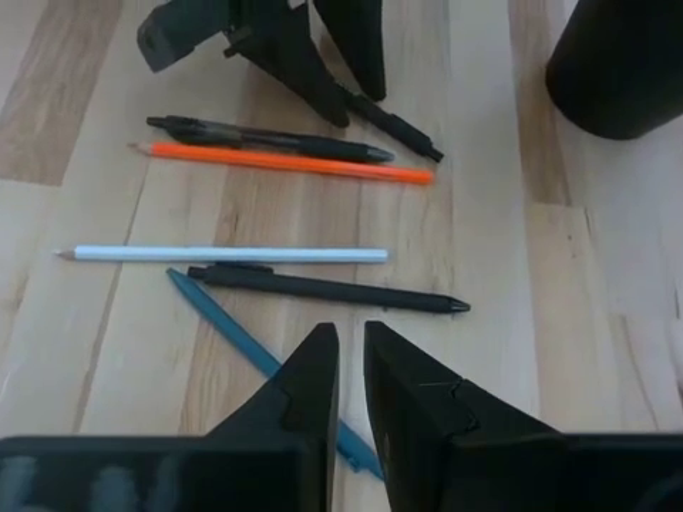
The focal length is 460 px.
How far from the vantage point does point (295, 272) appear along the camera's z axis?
244mm

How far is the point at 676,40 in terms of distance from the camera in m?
0.233

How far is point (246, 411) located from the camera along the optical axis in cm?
6.3

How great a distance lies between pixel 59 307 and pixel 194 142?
11.6 cm

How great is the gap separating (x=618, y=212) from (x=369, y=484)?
0.219m

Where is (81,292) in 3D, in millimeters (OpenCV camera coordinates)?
(-131, 18, 222)

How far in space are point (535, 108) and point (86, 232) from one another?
0.942 ft

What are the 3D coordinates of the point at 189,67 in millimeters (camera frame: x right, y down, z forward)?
(-95, -118, 282)

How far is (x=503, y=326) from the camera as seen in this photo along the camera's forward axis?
0.831 ft

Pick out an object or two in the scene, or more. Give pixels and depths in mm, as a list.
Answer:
- white pencil (226,255): 237 mm
- blue pen (255,356): 220 mm

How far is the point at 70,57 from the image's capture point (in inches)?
10.65

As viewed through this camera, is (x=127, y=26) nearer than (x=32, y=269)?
No

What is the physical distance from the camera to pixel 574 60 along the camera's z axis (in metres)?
0.291

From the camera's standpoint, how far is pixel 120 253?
0.228 metres

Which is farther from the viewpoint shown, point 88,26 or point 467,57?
point 467,57

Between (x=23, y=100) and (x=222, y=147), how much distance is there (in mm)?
120

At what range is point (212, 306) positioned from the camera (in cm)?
22.4

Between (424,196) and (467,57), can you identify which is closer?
(424,196)
